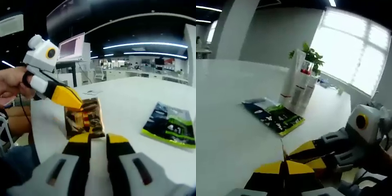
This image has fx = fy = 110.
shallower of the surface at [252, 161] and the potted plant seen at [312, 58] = surface at [252, 161]
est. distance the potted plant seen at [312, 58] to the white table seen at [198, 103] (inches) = 40.4
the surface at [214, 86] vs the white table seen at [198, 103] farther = surface at [214, 86]
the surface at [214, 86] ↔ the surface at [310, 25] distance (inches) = 106.7
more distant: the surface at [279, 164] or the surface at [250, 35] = surface at [250, 35]
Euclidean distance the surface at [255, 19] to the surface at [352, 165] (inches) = 162.3
